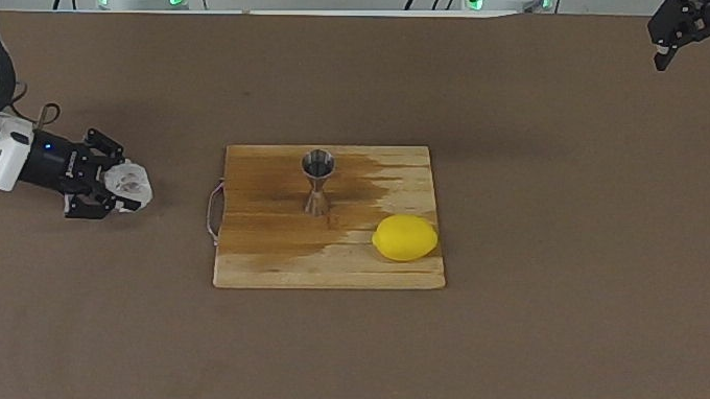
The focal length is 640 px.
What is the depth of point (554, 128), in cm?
108.1
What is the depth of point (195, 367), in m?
0.85
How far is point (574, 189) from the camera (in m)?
1.01
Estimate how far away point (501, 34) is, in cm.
121.9
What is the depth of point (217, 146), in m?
1.06
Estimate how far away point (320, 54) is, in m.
1.19
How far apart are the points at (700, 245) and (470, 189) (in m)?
0.35
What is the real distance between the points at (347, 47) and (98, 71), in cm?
45.4
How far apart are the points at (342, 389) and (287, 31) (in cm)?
65.4
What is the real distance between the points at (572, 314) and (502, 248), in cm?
13.0
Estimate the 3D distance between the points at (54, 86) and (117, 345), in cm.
49.5
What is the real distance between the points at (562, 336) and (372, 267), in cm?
27.4
